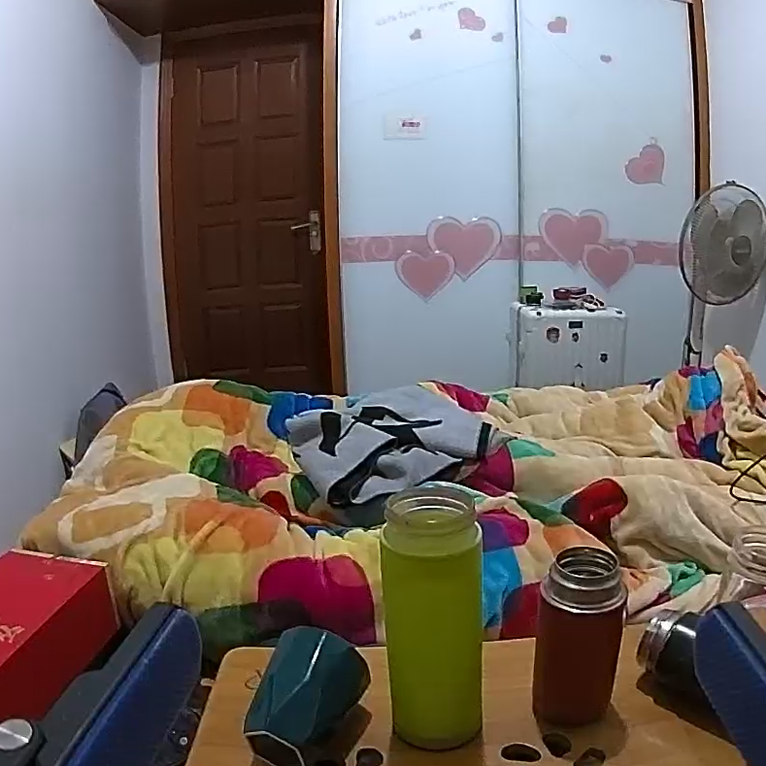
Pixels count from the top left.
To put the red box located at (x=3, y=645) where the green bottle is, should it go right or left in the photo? Right
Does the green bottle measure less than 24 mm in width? No
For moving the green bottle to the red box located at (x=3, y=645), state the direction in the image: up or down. Down
